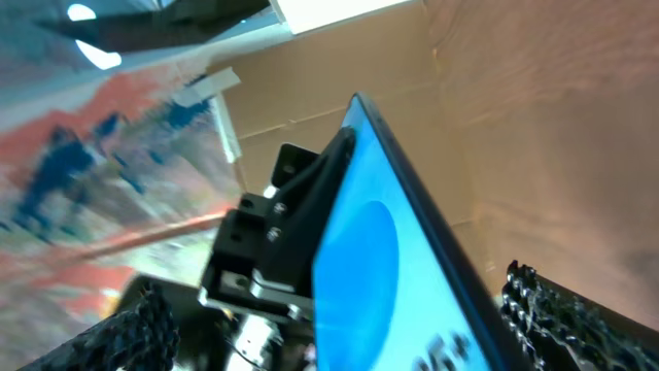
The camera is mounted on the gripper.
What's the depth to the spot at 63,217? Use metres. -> Looks like 0.889 metres.
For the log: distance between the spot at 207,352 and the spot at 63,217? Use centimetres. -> Somewhere around 92.6 centimetres.
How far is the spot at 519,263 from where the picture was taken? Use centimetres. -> The depth is 70.4 centimetres.
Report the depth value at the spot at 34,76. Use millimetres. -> Somewhere near 851 millimetres.
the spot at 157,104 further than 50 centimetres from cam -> yes
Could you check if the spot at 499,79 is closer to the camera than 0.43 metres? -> no
